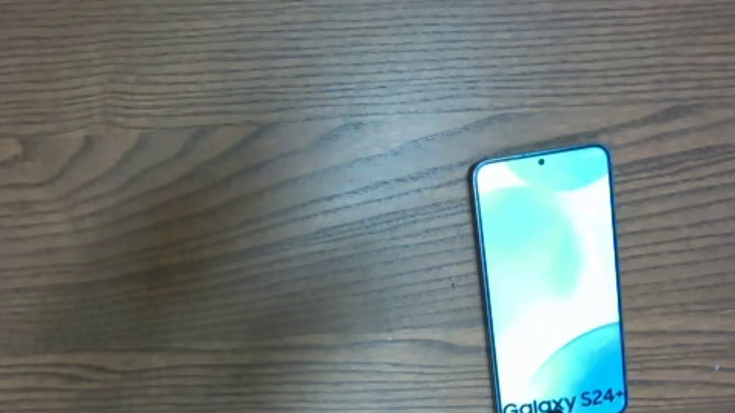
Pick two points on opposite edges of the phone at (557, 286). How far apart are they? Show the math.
Real span ≈ 7.6 cm
Opposite edges: (483, 295), (617, 280)
Span in pixels = √((617 - 483)² + (295 - 280)²) = 135 px
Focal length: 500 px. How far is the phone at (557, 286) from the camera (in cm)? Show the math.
Depth = focal length · real span / span in pixels = 500 · 7.6 / 135 = 28.1 cm
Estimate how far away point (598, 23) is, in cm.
26.9
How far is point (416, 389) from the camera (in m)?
0.295
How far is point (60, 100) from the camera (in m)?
0.270
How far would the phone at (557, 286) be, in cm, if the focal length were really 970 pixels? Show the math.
Depth = focal length · real span / span in pixels = 970 · 7.6 / 135 = 54.6 cm
